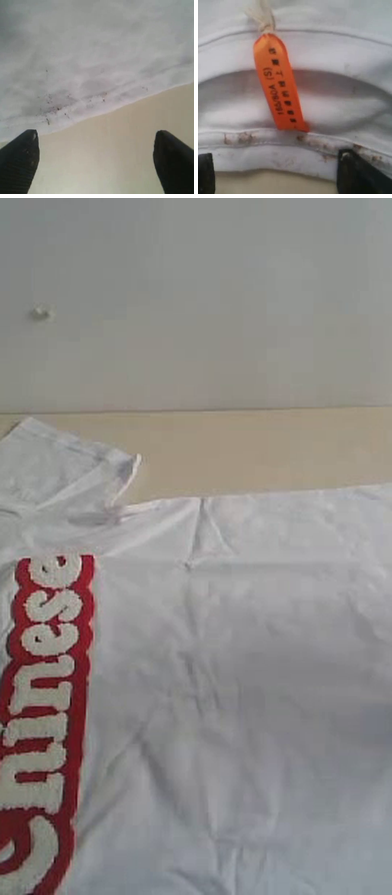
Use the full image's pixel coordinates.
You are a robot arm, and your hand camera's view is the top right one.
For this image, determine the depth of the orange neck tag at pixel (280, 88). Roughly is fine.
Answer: 4 inches
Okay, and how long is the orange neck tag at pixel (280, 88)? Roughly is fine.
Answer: 2 inches
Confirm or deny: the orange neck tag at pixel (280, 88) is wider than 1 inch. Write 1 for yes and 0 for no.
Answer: 0
